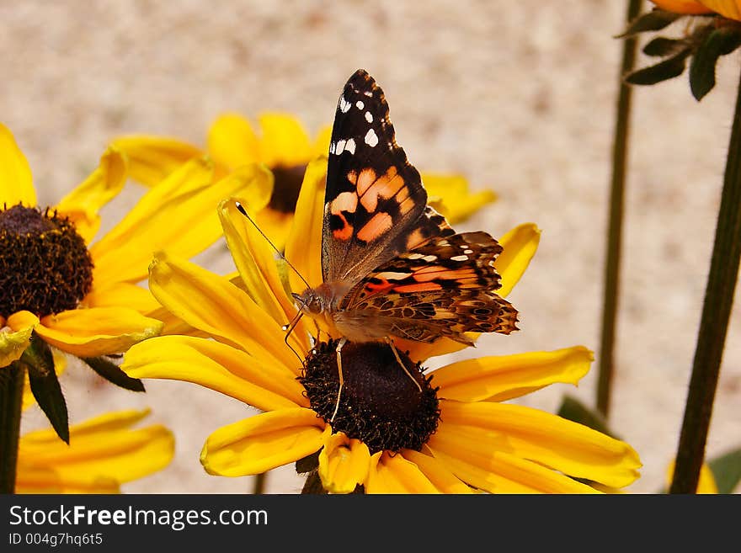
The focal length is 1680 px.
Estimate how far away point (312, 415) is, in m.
0.215
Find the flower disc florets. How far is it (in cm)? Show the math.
Pixel: (371, 396)
Opposite edges: (307, 360), (435, 428)
Size in pixels = √((435 - 307)² + (428 - 360)²) = 145 px
Physical size ≈ 1.9 cm
Depth = focal length × physical size / size in pixels = 1680 × 1.9 / 145 = 22.0 cm
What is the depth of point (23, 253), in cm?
22.6
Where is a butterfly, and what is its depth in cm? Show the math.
Pixel: (395, 243)
Opposite edges: (339, 97), (438, 339)
Size in pixels = √((438 - 339)² + (339 - 97)²) = 261 px
Physical size ≈ 3.5 cm
Depth = focal length × physical size / size in pixels = 1680 × 3.5 / 261 = 22.5 cm
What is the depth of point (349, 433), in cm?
21.8
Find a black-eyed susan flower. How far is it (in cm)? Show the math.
Pixel: (374, 384)
Opposite edges: (151, 287), (635, 476)
Size in pixels = √((635 - 151)² + (476 - 287)²) = 520 px
Physical size ≈ 6.8 cm
Depth = focal length × physical size / size in pixels = 1680 × 6.8 / 520 = 22.0 cm
